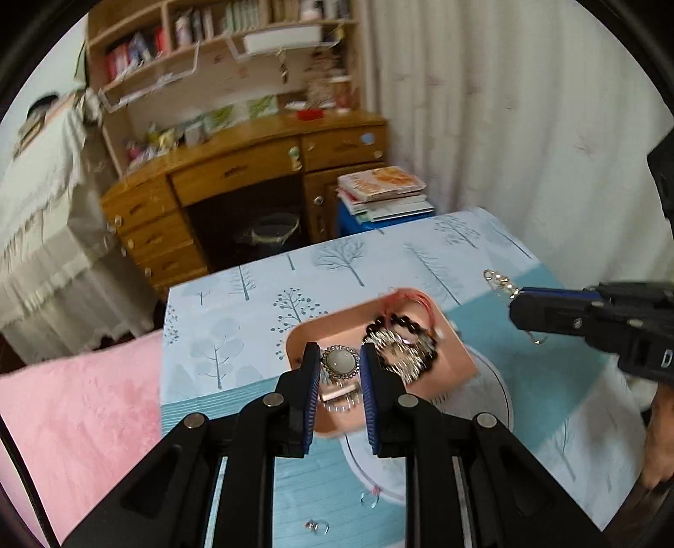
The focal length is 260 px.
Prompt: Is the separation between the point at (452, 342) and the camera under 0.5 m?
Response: Yep.

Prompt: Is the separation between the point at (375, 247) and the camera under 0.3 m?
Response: Nope.

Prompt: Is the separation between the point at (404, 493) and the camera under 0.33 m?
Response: Yep.

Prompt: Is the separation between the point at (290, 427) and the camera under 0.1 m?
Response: Yep.

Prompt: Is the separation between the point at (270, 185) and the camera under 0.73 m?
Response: Nope.

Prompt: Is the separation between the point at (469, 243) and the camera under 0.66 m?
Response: Yep.

